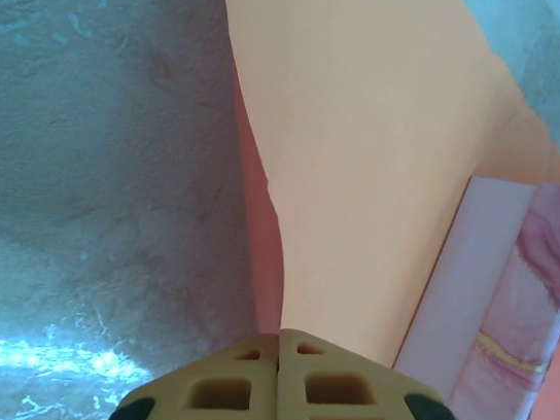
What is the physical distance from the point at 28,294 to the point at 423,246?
195 mm

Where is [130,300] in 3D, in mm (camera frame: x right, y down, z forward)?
(-50, 30, 134)

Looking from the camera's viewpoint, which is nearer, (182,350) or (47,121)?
(47,121)

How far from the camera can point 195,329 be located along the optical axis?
0.500 ft

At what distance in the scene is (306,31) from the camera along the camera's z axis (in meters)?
0.149

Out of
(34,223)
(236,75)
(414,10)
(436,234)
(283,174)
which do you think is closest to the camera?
(34,223)

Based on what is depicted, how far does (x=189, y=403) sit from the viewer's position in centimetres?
6.6

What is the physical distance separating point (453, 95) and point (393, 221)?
7.6 centimetres

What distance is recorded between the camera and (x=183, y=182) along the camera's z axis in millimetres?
135

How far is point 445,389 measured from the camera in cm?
20.6

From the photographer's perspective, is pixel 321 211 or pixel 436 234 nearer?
pixel 321 211

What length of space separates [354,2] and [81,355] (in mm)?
164

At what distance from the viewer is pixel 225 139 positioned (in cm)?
14.1

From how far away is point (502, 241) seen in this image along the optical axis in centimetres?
21.7

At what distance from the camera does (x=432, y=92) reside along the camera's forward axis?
0.203 m

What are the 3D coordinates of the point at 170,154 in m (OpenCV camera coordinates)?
(-0.036, -0.018, 0.130)

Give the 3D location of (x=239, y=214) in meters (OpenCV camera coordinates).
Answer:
(-0.015, 0.002, 0.152)

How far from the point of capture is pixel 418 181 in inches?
8.43

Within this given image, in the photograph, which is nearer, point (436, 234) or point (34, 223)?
point (34, 223)

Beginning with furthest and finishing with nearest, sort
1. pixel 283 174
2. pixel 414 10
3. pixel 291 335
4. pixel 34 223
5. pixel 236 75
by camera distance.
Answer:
pixel 414 10, pixel 283 174, pixel 236 75, pixel 34 223, pixel 291 335

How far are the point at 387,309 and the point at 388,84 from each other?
12.1 cm

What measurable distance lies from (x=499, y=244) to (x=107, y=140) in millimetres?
200
